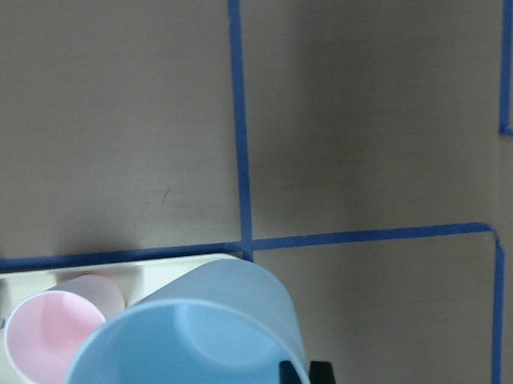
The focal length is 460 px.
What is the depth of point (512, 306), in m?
0.451
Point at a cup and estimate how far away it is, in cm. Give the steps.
Position in the image: (50, 325)
Edges: (18, 372), (96, 275)
Size in the image = √((96 − 18)² + (372 − 275)²) = 124 px
Physical size ≈ 9.4 cm
Distance = focal length × physical size / size in the image = 460 × 9.4 / 124 = 34.9 cm
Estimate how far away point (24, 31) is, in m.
0.384
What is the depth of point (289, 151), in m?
0.414
